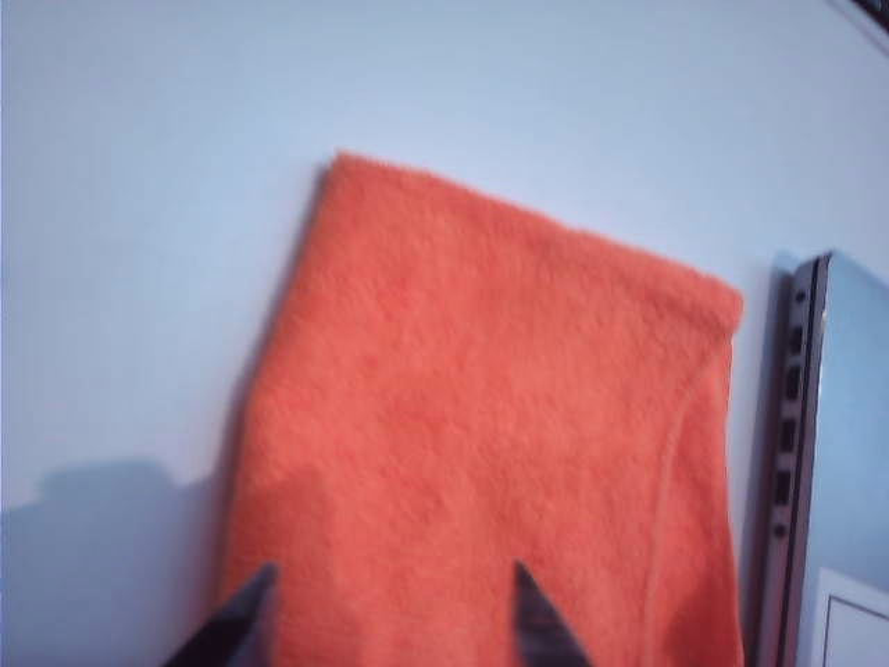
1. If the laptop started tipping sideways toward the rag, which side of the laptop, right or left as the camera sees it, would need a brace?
left
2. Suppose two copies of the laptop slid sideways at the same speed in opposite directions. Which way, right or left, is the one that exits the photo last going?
left
